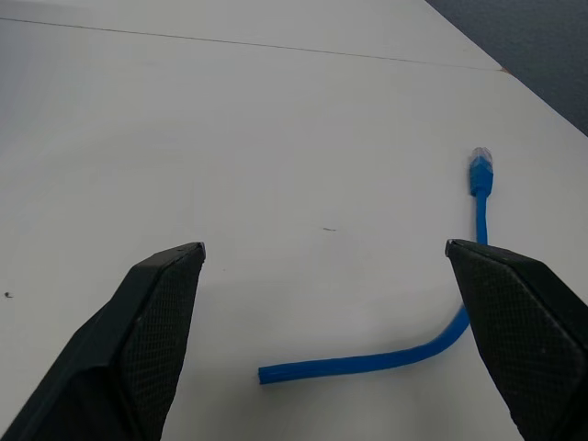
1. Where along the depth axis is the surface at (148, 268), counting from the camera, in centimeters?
I'd estimate 7.5 centimeters.
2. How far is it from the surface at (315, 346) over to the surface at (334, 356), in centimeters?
It's about 0.8 centimeters.
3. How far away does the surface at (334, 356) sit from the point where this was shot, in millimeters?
Maybe 129 millimeters.
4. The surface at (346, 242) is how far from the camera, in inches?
It's about 6.6 inches away.
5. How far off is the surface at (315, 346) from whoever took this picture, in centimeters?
Around 13.0 centimeters.
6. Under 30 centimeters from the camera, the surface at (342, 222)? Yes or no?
yes
